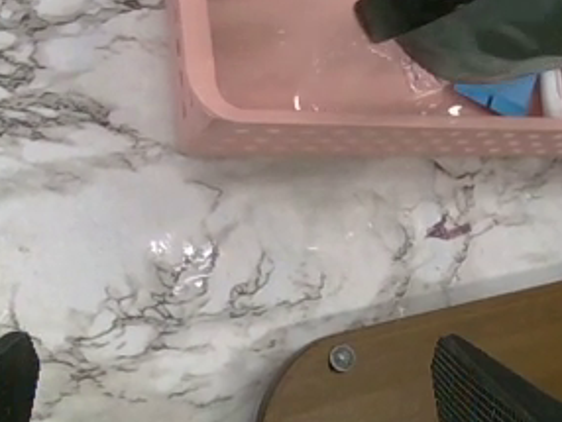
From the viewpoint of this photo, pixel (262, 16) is 39.2 cm away.
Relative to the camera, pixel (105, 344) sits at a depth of 33.4 cm.
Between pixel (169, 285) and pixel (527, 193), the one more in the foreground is pixel (169, 285).
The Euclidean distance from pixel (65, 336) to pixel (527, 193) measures 25.9 cm.
